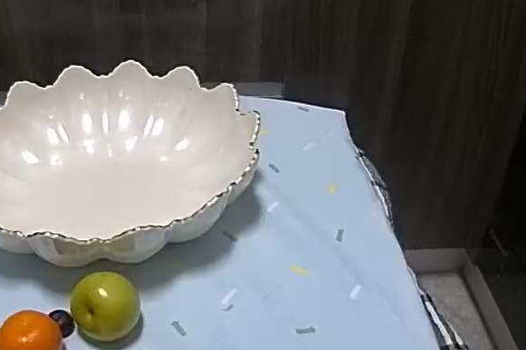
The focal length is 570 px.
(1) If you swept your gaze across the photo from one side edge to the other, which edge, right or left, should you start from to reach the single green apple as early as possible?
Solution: Left
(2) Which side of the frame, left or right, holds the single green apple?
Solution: Left
